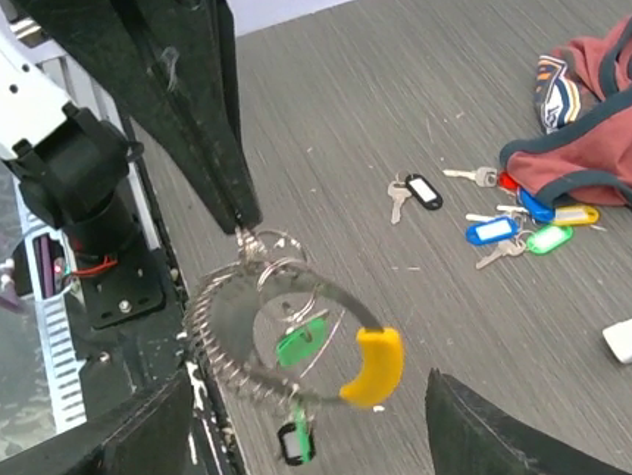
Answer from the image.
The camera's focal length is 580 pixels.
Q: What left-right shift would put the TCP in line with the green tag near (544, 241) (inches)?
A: 8.3 right
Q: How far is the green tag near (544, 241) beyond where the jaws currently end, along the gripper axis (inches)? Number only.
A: 12.1
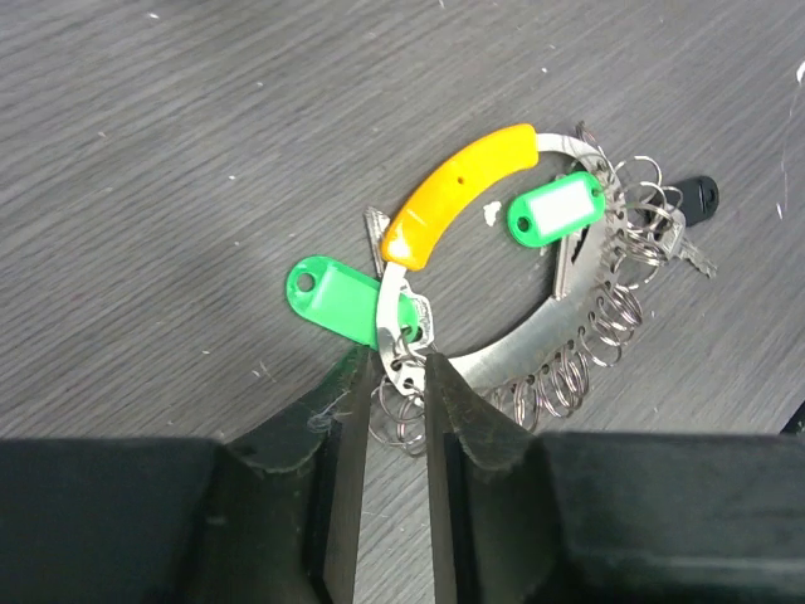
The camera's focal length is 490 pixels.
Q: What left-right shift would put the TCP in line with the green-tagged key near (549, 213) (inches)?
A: 2.4 right
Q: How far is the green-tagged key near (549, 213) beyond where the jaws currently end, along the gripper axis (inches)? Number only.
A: 2.7
